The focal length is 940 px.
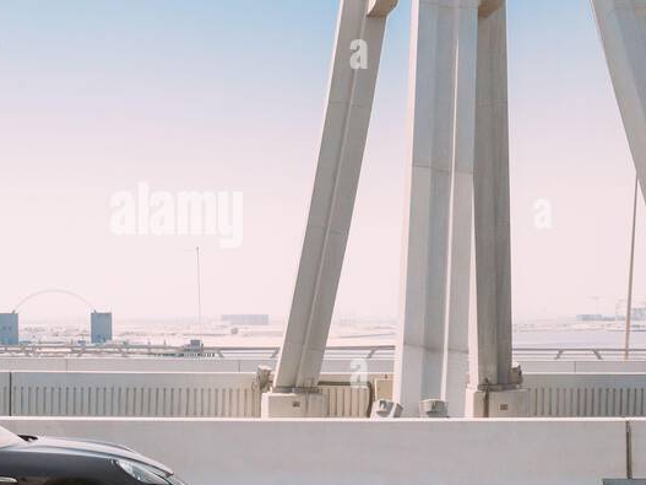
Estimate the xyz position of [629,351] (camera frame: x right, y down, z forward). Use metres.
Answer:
(11.04, 4.06, 36.71)

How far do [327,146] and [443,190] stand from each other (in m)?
4.12

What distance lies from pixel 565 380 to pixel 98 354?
24794 millimetres

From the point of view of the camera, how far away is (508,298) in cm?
1968

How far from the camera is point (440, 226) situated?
46.3ft

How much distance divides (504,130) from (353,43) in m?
3.65

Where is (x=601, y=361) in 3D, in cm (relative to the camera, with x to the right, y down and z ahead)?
(890, 392, 3244)

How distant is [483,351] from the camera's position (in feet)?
64.2

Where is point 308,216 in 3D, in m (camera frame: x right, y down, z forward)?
(-0.32, -0.48, 18.04)

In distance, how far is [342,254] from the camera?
1809 cm

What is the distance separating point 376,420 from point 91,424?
3187 millimetres

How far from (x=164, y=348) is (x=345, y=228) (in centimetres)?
2368

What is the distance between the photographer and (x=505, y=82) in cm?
1942

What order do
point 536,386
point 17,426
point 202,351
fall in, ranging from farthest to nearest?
point 202,351 > point 536,386 > point 17,426

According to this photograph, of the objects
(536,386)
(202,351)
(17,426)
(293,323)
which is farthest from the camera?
(202,351)

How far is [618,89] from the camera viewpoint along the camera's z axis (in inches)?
561

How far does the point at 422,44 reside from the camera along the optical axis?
14.3 metres

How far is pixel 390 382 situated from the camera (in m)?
20.4

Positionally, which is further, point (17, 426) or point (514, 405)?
point (514, 405)

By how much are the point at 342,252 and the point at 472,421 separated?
25.3 ft

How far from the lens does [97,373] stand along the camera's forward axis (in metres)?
21.5

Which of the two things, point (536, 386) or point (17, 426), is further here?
point (536, 386)
